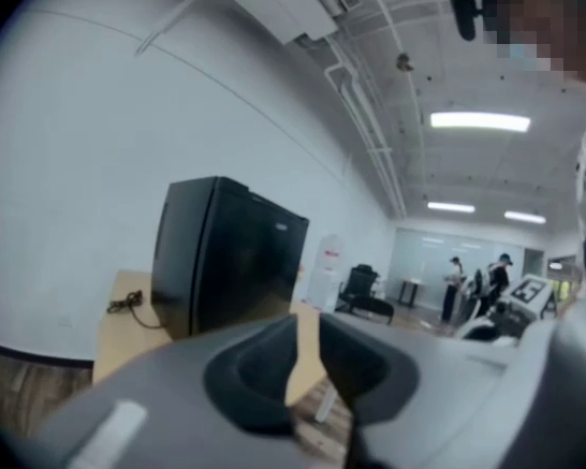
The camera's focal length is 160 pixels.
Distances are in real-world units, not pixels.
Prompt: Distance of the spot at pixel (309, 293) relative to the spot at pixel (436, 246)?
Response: Somewhere around 4.51 m.

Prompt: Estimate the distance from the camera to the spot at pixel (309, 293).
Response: Depth: 1.99 m.

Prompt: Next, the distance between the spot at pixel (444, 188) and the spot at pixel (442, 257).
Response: Roughly 2.05 m in a straight line.

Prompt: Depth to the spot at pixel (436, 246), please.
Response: Close to 3.81 m.

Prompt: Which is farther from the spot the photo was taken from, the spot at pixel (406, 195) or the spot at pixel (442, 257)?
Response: The spot at pixel (406, 195) is further away.

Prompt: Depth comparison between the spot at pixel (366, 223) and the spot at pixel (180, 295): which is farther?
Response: That would be the spot at pixel (366, 223).

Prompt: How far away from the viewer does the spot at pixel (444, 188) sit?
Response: That's 3.40 m.

